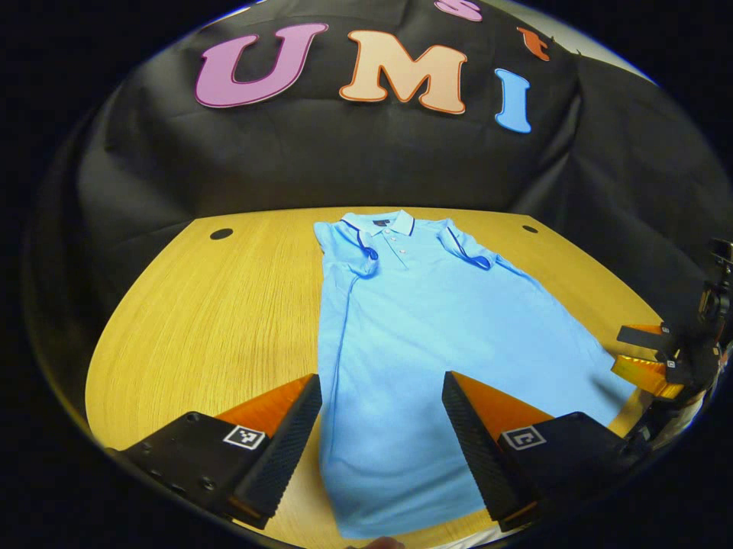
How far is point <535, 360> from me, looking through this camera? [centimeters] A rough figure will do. 22 cm
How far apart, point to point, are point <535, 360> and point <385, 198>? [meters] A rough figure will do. 0.55 m
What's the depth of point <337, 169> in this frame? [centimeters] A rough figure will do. 55 cm
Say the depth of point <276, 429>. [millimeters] 76 mm
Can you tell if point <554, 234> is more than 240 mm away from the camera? Yes
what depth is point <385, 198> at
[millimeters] 624 mm
